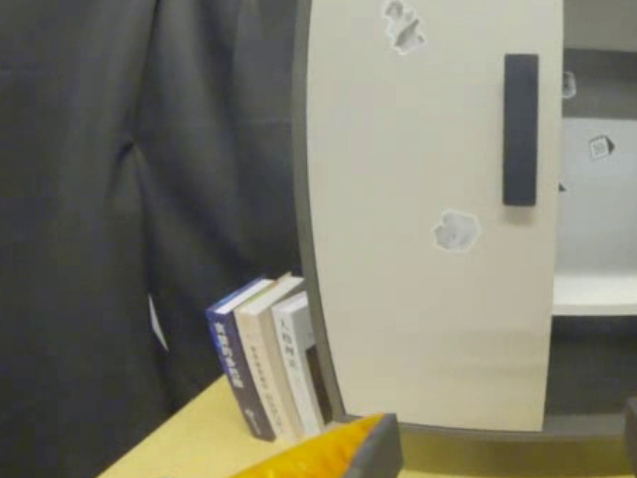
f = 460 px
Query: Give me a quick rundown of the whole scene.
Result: A cabinet with a pale sliding or hinged door stands on a yellowish surface, with part of its interior open on the right. A few books lean against its left side in front of dark hanging fabric. Something shiny and orange pokes in at the bottom, next to a dark gripper finger.
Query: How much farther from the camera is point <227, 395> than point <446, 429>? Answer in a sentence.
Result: Along the optical axis, point <227, 395> lies beyond point <446, 429> by 0.32 m.
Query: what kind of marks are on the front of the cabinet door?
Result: irregular grey patches with pale edges
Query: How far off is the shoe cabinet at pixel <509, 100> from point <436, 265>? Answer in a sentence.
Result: Point <436, 265> and the shoe cabinet at pixel <509, 100> are 0.21 m apart.
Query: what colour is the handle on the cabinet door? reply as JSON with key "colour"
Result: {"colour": "black"}
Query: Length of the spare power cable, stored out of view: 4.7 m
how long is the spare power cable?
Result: The spare power cable is 4.7 m long.
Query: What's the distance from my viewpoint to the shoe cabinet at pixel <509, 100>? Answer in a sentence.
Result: The depth of the shoe cabinet at pixel <509, 100> is 0.34 m.
